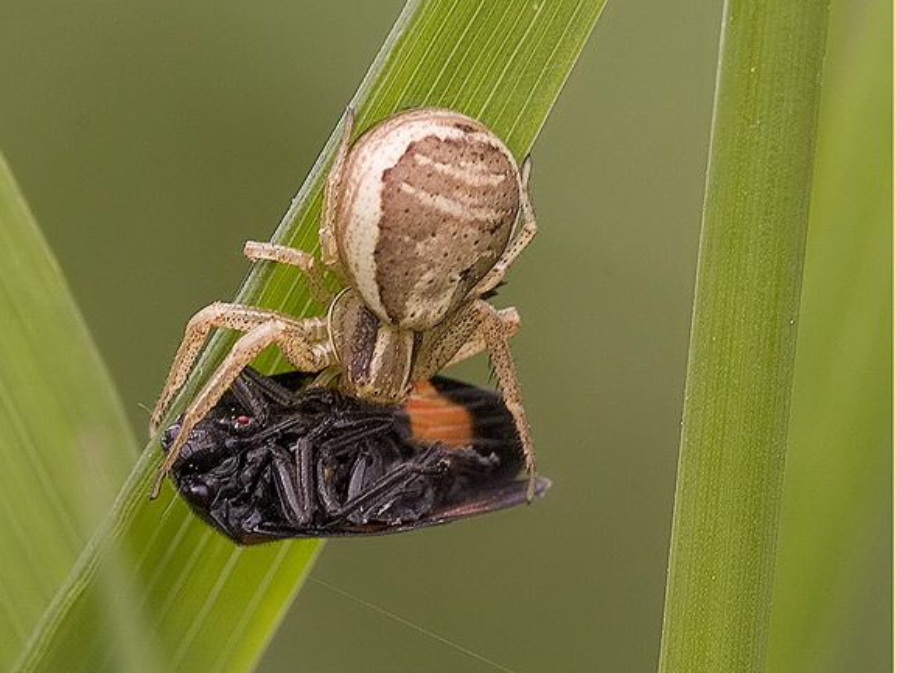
Operator: Quick one: is the spider under 2 centimetres wide? Answer in JSON.
Robot: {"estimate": true}
Operator: How far back from the lens is the spider? I need it in centimeters. Answer in JSON.
Robot: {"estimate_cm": 4.0}
Operator: How long do you think the spider is? I need it in centimeters. Answer in JSON.
Robot: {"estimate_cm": 1.3}
